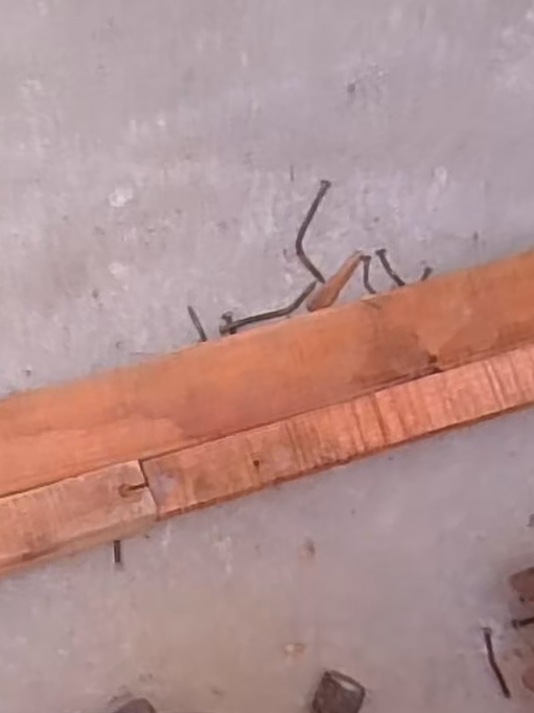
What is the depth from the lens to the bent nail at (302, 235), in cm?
53.4
